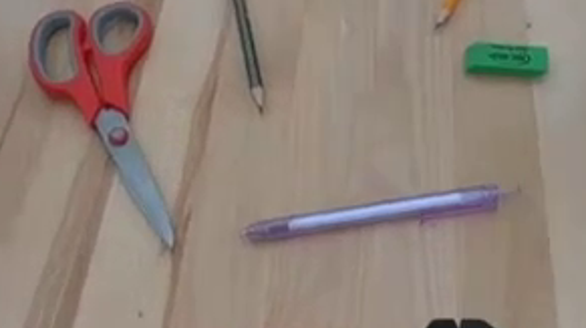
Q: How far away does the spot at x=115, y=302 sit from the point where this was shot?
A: 331 mm.
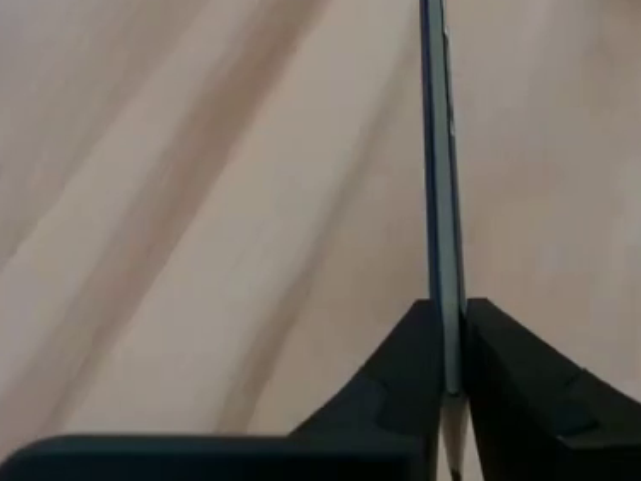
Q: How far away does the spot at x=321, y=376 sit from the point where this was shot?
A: 170 mm.
